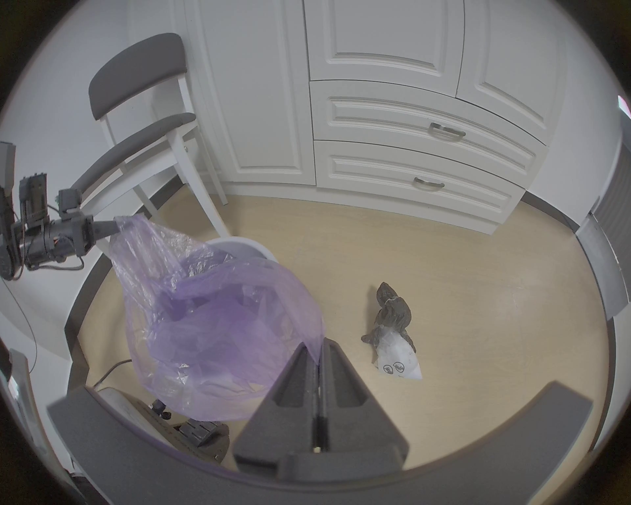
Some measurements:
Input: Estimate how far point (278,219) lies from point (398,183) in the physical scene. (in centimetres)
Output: 47cm
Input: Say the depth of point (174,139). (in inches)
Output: 9in
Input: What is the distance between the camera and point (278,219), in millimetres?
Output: 659mm
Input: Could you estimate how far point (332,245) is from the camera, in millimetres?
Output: 561mm
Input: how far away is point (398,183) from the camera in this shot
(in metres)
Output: 0.53m
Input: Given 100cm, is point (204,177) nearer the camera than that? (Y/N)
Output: Y
